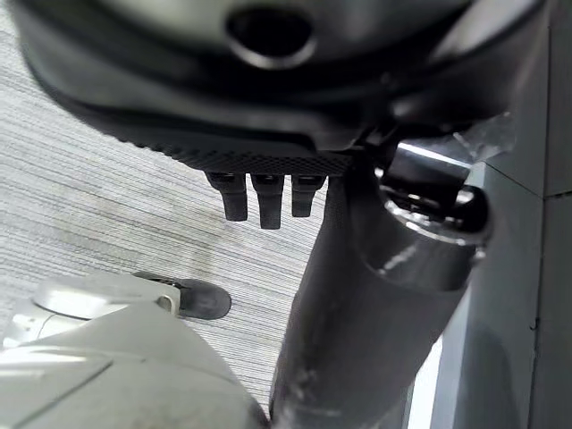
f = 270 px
The camera's distance to point x=256, y=286 comes out to 571 millimetres.
The camera's distance to point x=415, y=28 comes out to 38 millimetres.
The camera's distance to point x=269, y=287 comes out to 582 millimetres.
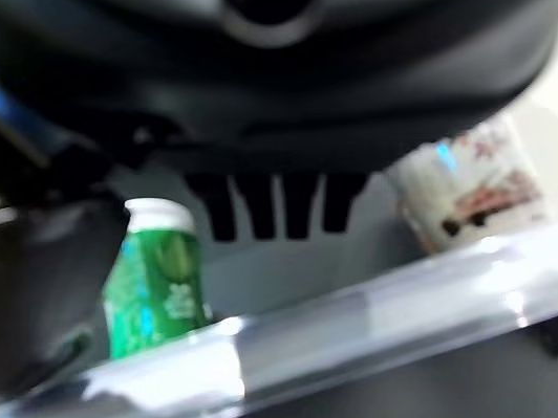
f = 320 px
The camera's distance to point x=55, y=329 comes out to 78 millimetres.
The camera's distance to point x=158, y=397 comes out to 92 millimetres.
The camera's distance to point x=117, y=59 comes out to 47 millimetres.
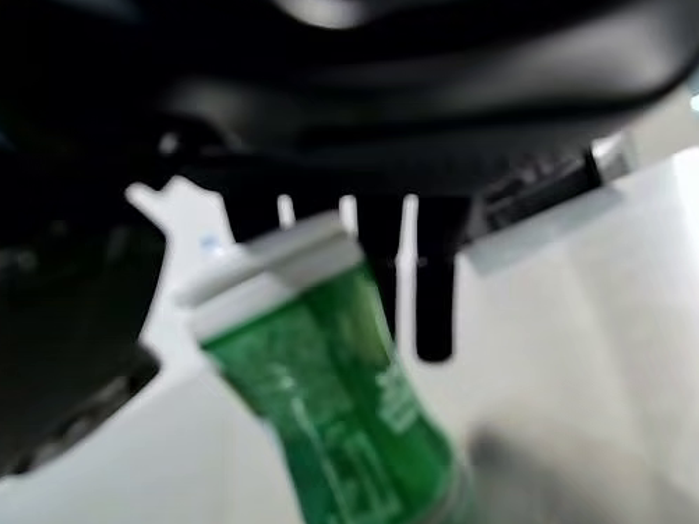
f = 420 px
The camera's distance to point x=523, y=142 comes out to 57 millimetres.
The camera's distance to point x=38, y=435 comes out to 76 millimetres.
The camera's distance to point x=406, y=480 comes out to 99 millimetres.
